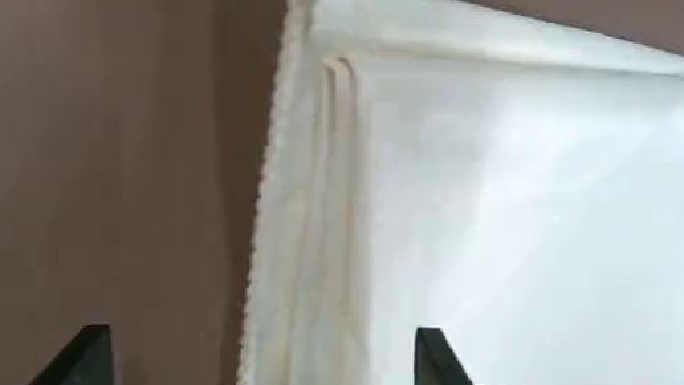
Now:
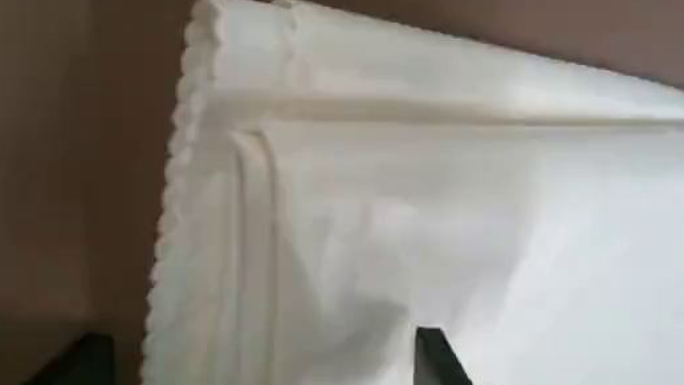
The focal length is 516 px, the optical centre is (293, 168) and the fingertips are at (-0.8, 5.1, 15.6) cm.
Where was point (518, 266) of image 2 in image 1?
[536, 177]
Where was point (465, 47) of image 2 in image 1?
[484, 11]
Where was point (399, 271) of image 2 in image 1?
[446, 171]
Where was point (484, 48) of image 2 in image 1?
[497, 13]
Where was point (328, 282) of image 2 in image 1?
[392, 176]
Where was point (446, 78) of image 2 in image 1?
[472, 32]
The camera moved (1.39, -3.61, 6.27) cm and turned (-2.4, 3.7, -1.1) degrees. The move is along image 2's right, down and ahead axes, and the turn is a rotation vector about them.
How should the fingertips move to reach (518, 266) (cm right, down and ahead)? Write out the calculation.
Match in image 1: (536, 177)
Lens distortion: small
Without the rotation = (536, 177) rotated by (2.4, -3.7, 1.1) degrees = (496, 160)
Disparity in y = 160 - 266 = -106 px
Pixels from centre = 160 - 168 = -8 px
Depth = (focal length · move down - pixels from centre · move ahead) / disparity = (516 · (-3.61) - (-8) · 6.27) / (-106) = (-1862.76 - (-50.16)) / (-106) = -1812.6 / (-106) = 17.1 cm
Right of the camera = (x - centre x) · depth / focal length = (518 - 293) · 17.1 / 516 = 7.5 cm
Down from the camera = (y - centre y) · depth / focal length = (266 - 168) · 17.1 / 516 = 3.2 cm
From the fingertips = (right, down, depth) - fingertips = (7.5, 3.2, 17.1) - (-0.8, 5.1, 15.6) = (8.3, -1.9, 1.5) cm
Between the fingers? no
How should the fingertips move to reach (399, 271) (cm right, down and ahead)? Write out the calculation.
Match in image 1: (446, 171)
Lens distortion: small
Without the rotation = (446, 171) rotated by (2.4, -3.7, 1.1) degrees = (411, 152)
Disparity in y = 152 - 271 = -119 px
Pixels from centre = 152 - 168 = -16 px
Depth = (focal length · move down - pixels from centre · move ahead) / disparity = (516 · (-3.61) - (-16) · 6.27) / (-119) = (-1862.76 - (-100.32)) / (-119) = -1762.44 / (-119) = 14.8 cm
Right of the camera = (x - centre x) · depth / focal length = (399 - 293) · 14.8 / 516 = 3.0 cm
Down from the camera = (y - centre y) · depth / focal length = (271 - 168) · 14.8 / 516 = 3.0 cm
From the fingertips = (right, down, depth) - fingertips = (3.0, 3.0, 14.8) - (-0.8, 5.1, 15.6) = (3.8, -2.1, -0.8) cm
Between the fingers? no
